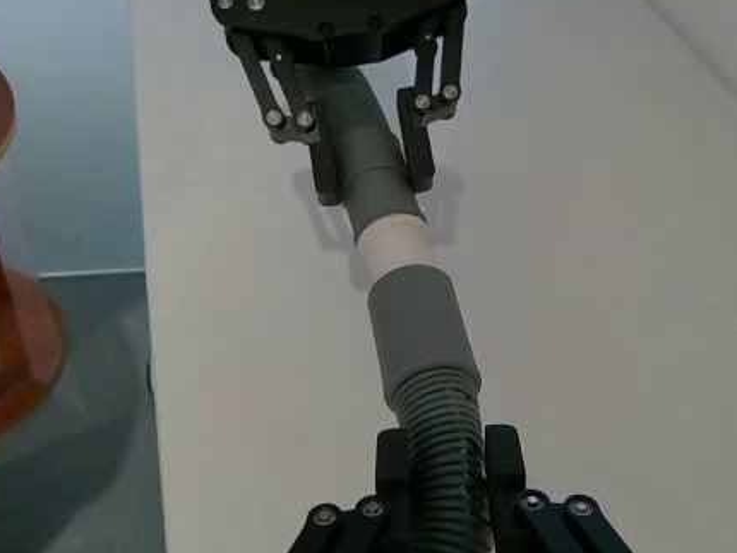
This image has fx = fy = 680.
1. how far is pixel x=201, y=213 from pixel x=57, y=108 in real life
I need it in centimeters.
82.8cm
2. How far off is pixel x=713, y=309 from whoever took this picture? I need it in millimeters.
400mm
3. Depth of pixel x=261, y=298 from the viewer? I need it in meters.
0.361m
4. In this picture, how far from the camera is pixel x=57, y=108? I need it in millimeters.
1094mm
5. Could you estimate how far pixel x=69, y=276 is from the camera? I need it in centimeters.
119.8cm
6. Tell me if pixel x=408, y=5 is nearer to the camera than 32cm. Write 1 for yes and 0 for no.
1
